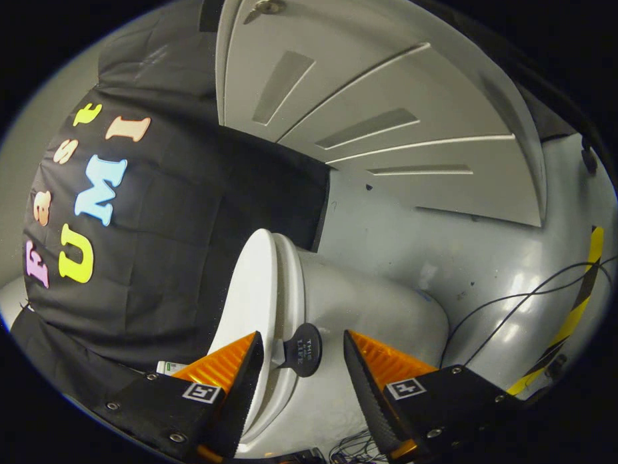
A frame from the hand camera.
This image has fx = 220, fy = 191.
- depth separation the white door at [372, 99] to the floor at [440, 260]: 370 mm.
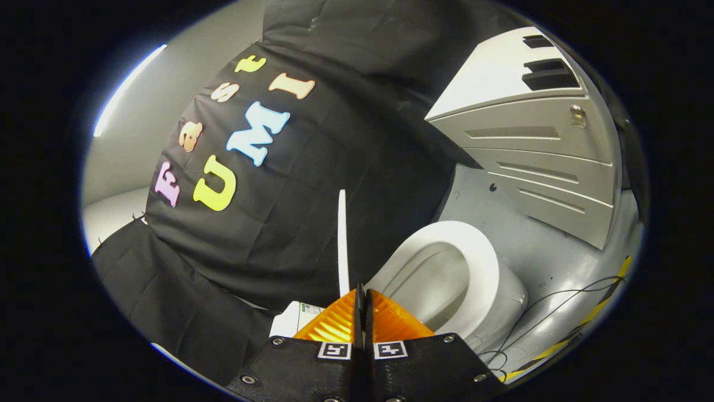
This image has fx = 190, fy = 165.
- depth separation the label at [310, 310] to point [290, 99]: 487 mm.
